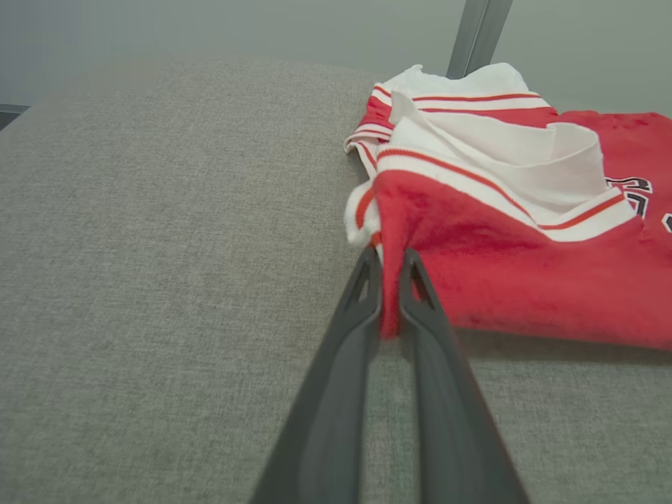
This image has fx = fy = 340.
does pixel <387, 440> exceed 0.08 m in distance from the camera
Yep
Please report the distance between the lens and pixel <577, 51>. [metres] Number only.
0.529
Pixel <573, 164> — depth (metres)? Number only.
0.149
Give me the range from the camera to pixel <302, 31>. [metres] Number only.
0.588
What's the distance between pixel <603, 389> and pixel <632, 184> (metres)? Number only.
0.162
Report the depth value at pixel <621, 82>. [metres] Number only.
0.552
